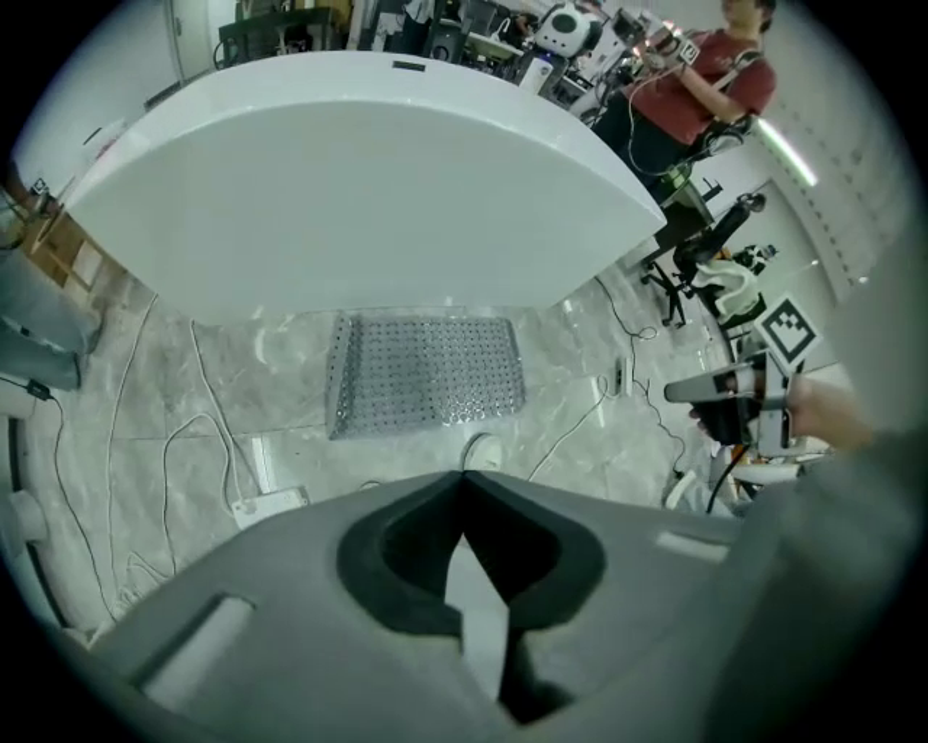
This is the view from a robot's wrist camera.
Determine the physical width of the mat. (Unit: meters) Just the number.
0.362

